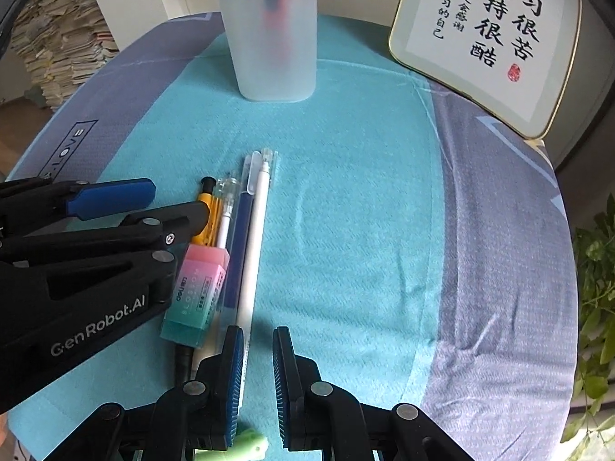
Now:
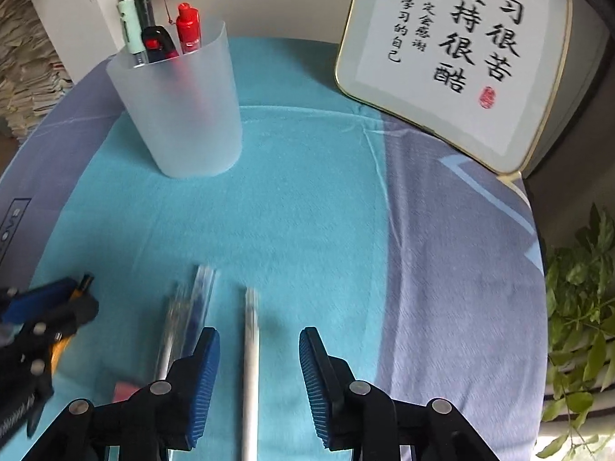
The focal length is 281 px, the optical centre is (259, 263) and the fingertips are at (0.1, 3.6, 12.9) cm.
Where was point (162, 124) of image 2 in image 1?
[254, 52]
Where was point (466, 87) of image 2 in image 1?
[497, 62]
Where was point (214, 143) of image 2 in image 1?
[297, 73]
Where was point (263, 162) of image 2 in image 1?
[334, 98]
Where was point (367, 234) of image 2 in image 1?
[424, 155]
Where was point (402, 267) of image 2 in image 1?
[454, 182]
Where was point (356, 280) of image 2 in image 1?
[419, 185]
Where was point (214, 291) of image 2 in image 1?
[300, 179]
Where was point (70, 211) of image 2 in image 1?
[145, 124]
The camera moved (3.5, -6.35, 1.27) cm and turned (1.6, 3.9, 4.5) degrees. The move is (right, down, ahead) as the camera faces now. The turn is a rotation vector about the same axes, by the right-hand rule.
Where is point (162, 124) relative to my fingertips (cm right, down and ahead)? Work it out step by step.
Same point in image 1: (254, 52)
Lens distortion: too large to triangulate
Depth ≈ 14.4 cm
Right of the camera ≈ -5.7 cm
Down from the camera ≈ -8.2 cm
From the fingertips = (right, down, depth) − fingertips = (-5.7, -8.2, 14.4) − (0.1, 3.6, 12.9) = (-5.8, -11.8, 1.5) cm
Would the fingertips close on that exact spot? no
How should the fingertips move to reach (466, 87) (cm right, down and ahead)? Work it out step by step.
Same point in image 1: (497, 62)
Lens distortion: too large to triangulate
Depth ≈ 14.8 cm
Right of the camera ≈ 17.0 cm
Down from the camera ≈ -14.5 cm
From the fingertips = (right, down, depth) − fingertips = (17.0, -14.5, 14.8) − (0.1, 3.6, 12.9) = (16.9, -18.1, 1.9) cm
Would the fingertips close on that exact spot? no
